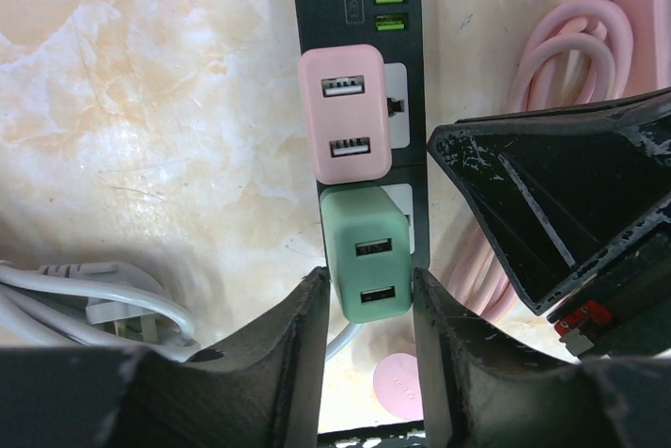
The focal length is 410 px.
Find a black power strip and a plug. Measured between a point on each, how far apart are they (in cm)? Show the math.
Black power strip: pixel (338, 23), depth: about 15.3 cm
Plug: pixel (340, 71), depth: about 11.8 cm
Offset in the image plane: about 3.2 cm
Depth offset = 15.3 - 11.8 = 3.5 cm
Total distance = sqrt(offset in the image plane^2 + depth offset^2) = sqrt(3.2^2 + 3.5^2) = 4.7 cm
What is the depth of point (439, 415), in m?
0.091
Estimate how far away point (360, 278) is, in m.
0.136
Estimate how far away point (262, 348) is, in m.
0.077
